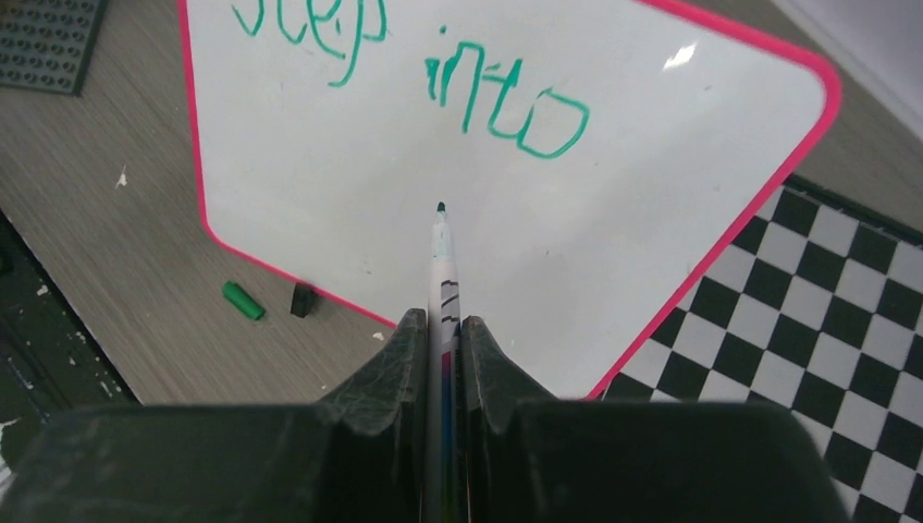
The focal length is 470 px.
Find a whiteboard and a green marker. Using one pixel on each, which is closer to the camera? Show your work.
Whiteboard: pixel (604, 124), depth ~ 25.1 cm
Green marker: pixel (235, 294), depth ~ 40.8 cm
Compare the depths: 25.1 < 40.8
Closer: whiteboard
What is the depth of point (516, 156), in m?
0.27
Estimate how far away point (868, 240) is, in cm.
41.1
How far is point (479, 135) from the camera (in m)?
0.27
